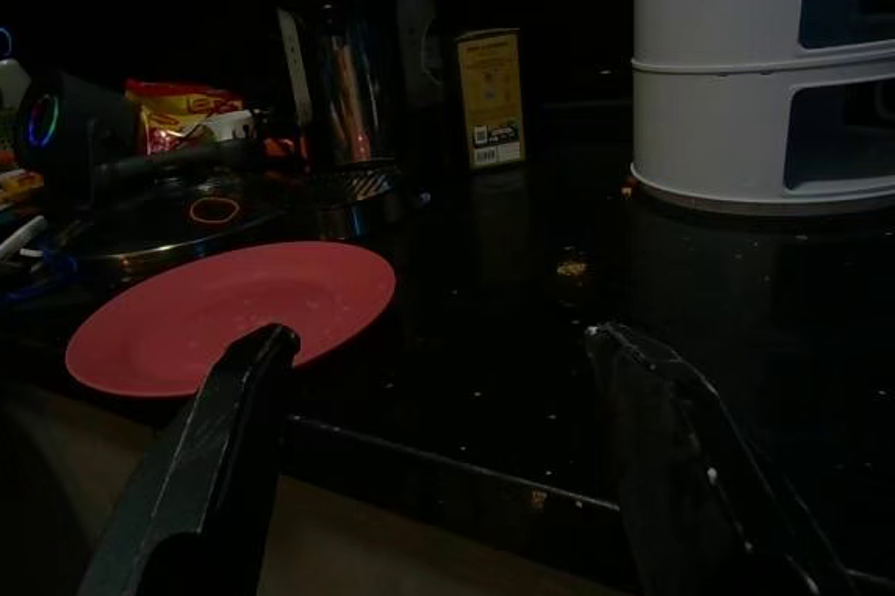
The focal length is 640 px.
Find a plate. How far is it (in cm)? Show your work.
Location: (152, 341)
Edges: (66, 362), (393, 273)
Apparent size = sqrt((393 - 66)^2 + (362 - 273)^2) = 339 px
Real size ≈ 20.7 cm
Distance from the camera = focal length * real size / apparent size = 640 * 20.7 / 339 = 39.1 cm
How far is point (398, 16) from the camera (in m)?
0.59
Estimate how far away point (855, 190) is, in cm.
45.1
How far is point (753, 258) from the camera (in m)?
0.41
